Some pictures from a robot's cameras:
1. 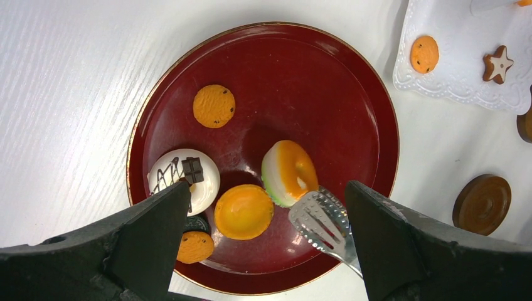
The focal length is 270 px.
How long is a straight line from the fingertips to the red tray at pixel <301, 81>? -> 17.7 cm
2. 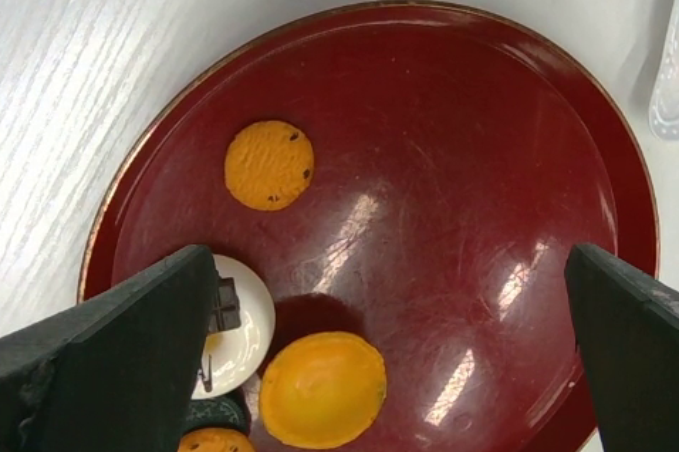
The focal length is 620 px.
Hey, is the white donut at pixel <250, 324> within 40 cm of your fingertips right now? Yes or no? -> yes
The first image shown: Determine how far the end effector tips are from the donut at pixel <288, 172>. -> 10.3 cm
